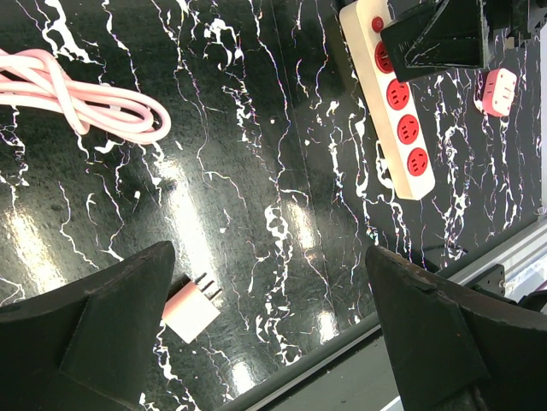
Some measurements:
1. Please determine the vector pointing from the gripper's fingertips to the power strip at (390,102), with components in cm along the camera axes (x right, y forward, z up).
[13.7, 23.8, 14.3]
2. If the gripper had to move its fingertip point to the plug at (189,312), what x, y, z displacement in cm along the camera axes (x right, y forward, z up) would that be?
[-7.9, 16.4, -7.8]
